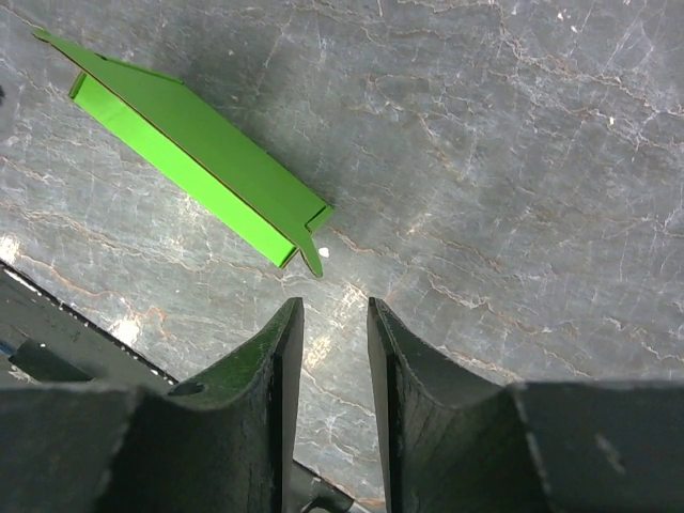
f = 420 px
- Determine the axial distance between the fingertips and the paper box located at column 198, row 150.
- 7.6 centimeters
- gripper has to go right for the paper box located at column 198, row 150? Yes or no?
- no
